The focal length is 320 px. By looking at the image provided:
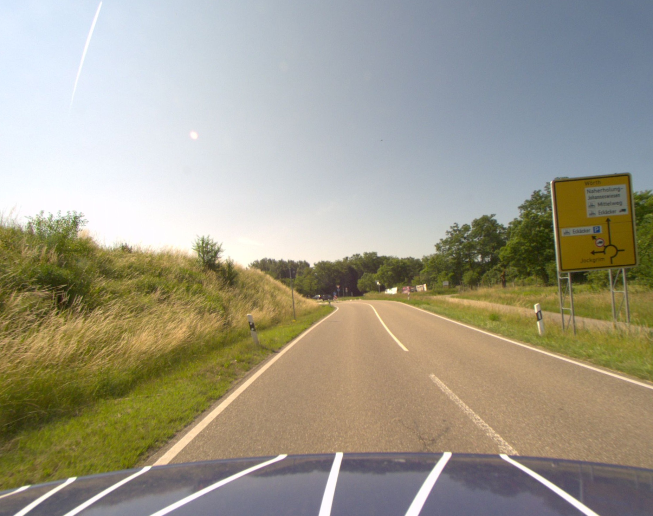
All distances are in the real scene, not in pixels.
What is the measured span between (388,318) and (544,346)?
9.83 m

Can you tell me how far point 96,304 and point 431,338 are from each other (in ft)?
31.8

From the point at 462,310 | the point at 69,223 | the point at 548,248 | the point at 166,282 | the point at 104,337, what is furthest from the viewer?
the point at 548,248

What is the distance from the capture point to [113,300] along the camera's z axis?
30.4ft

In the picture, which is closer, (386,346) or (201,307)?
(386,346)

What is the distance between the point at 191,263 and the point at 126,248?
3.91 metres

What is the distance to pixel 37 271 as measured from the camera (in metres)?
8.87

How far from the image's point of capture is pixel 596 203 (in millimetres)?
9710

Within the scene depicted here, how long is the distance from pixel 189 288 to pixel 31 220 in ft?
18.6

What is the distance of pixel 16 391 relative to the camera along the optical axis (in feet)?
13.2

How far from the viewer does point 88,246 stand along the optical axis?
37.5ft

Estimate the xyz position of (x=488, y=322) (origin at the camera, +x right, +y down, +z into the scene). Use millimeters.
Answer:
(6645, 2644, 12583)

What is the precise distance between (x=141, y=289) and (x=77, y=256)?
8.45ft

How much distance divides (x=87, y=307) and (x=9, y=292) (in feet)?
4.86

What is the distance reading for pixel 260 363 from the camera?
726 cm

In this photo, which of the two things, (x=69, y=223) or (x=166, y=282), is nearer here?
(x=69, y=223)

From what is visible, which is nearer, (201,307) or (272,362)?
(272,362)

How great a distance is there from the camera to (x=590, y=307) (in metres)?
19.2

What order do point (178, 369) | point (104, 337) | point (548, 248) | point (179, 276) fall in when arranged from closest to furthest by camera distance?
point (104, 337)
point (178, 369)
point (179, 276)
point (548, 248)

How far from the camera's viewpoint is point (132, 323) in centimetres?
757

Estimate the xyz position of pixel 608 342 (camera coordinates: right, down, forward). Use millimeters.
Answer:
(7491, 2240, 7979)

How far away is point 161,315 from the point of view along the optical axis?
9677 mm

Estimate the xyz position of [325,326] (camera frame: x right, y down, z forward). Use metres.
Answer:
(-0.02, 3.29, 14.85)
